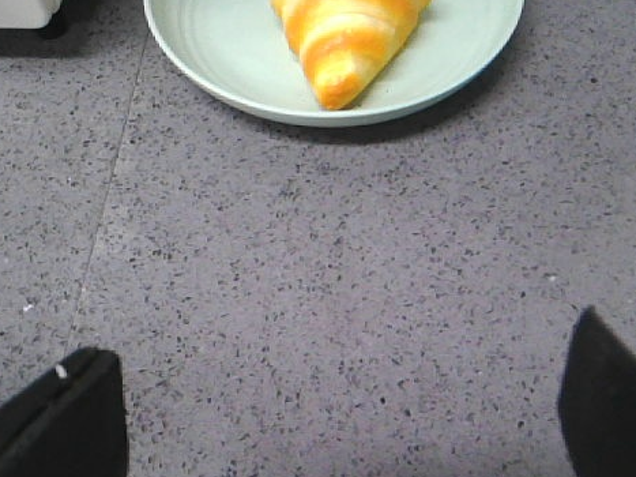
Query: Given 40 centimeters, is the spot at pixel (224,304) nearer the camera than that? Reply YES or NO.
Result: YES
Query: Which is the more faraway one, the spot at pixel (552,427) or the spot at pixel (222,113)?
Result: the spot at pixel (222,113)
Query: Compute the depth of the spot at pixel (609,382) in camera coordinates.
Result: 9.7 centimeters
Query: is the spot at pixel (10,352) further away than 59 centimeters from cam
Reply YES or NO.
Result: NO
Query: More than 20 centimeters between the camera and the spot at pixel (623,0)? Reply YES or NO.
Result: YES
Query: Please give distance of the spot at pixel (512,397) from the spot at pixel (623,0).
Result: 24.2 centimeters
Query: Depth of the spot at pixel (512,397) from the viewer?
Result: 25.8 centimeters
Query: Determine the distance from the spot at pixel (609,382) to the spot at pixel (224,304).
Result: 20.2 centimeters
